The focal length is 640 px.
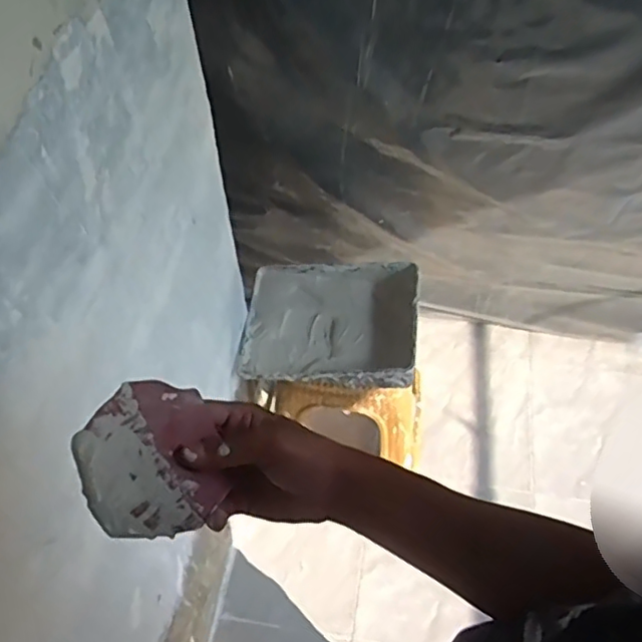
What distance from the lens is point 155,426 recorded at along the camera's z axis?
0.414 metres

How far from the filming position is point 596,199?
4.070 ft

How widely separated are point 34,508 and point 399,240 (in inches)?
40.81

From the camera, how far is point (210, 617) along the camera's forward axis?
137.2 cm

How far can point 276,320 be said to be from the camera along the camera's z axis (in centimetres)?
130.1

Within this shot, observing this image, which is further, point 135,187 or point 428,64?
point 428,64

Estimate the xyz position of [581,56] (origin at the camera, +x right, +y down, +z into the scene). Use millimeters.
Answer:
(380, -385, 929)

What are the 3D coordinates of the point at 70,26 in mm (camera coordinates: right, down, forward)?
(-217, -255, 552)

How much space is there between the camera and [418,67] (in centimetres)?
100.0

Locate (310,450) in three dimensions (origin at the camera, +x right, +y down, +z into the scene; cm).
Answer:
(-0.7, 9.0, 44.2)

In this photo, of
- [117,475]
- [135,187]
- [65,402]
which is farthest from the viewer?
[135,187]

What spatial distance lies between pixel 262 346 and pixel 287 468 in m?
0.850

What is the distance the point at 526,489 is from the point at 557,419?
0.213 meters

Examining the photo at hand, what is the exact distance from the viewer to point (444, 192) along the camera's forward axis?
127.3 cm

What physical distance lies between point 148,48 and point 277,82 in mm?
386

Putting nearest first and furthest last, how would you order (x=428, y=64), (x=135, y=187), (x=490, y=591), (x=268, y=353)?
(x=490, y=591), (x=135, y=187), (x=428, y=64), (x=268, y=353)

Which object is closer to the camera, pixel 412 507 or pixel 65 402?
pixel 412 507

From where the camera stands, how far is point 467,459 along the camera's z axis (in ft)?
5.179

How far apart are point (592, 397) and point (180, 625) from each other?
122.1cm

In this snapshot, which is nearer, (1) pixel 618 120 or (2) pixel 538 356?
(1) pixel 618 120

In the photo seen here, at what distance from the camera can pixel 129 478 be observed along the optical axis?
39.0 cm

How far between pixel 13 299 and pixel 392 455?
99.9cm

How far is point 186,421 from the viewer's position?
43.1cm
